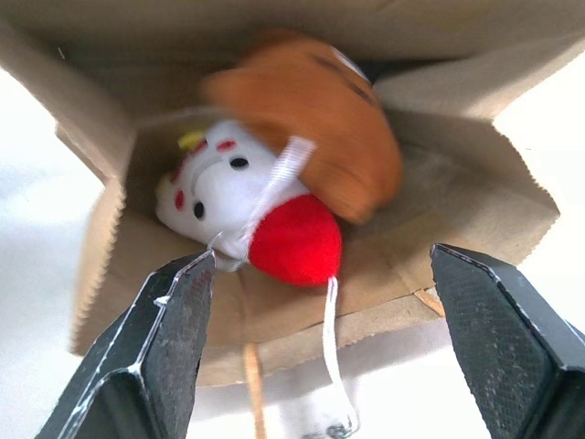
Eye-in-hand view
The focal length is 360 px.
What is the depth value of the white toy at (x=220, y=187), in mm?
Approximately 154 millimetres.
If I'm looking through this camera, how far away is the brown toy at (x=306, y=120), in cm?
13.8 centimetres.
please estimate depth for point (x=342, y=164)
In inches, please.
Point (x=342, y=164) sits about 5.6 inches away.
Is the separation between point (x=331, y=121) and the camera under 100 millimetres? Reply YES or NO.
NO
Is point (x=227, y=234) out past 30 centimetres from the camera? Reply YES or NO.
NO
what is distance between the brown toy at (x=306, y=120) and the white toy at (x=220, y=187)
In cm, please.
Best guess: 4.6 centimetres.
